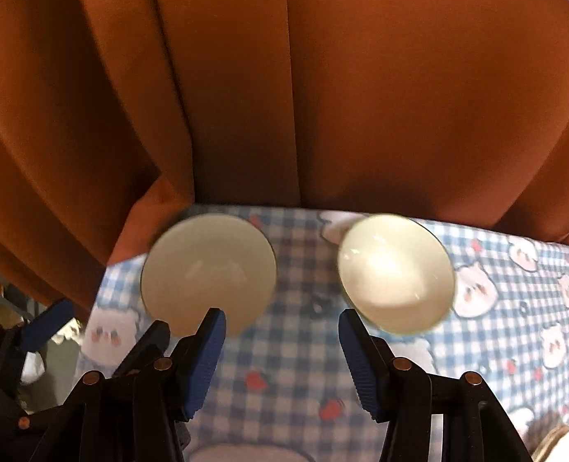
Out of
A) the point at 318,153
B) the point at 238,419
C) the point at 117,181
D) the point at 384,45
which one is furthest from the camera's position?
the point at 117,181

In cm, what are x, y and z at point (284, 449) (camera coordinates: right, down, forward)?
(0.1, 20.5, 17.5)

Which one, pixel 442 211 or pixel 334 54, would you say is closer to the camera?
pixel 334 54

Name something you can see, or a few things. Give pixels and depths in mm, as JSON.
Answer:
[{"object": "blue-and-white checked tablecloth", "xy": [283, 421], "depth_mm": 193}]

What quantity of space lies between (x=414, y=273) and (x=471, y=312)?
11.8cm

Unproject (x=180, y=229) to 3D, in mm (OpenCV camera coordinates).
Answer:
(-102, -2, 237)

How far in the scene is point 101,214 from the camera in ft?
1.042

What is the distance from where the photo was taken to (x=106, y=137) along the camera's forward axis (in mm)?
265

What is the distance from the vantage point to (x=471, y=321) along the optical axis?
24.8cm

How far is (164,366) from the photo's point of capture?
0.071 meters

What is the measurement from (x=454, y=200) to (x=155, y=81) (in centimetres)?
37.6

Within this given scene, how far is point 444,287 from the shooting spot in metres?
0.213

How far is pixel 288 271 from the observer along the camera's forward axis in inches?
11.47

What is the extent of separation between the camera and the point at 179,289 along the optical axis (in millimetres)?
234

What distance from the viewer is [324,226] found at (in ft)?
1.081

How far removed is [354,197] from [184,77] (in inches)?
9.65

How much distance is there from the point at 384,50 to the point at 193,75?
0.152 meters

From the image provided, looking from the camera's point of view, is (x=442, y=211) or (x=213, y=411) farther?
(x=442, y=211)
